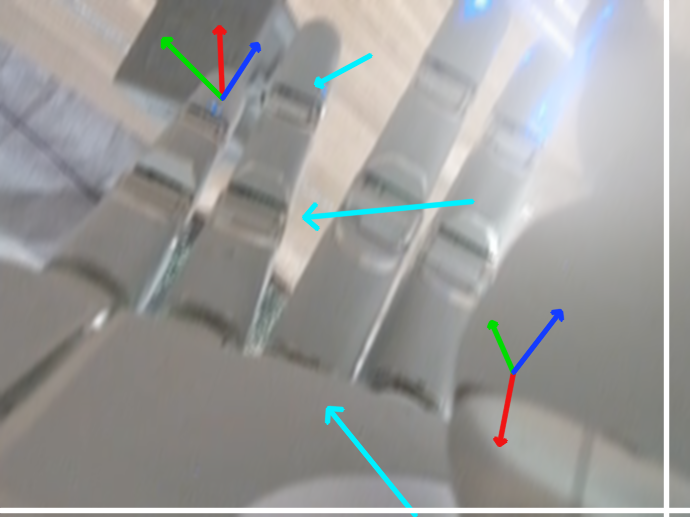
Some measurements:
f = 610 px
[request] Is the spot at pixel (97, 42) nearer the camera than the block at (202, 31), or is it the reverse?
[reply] block at (202, 31)
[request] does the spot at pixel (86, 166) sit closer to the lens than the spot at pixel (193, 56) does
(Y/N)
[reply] N
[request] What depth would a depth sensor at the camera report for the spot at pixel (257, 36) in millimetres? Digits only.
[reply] 229
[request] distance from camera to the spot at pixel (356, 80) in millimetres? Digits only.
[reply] 268
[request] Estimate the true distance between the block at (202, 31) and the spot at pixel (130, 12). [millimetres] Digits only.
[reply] 121
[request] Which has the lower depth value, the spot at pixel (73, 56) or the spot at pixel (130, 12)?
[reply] spot at pixel (130, 12)
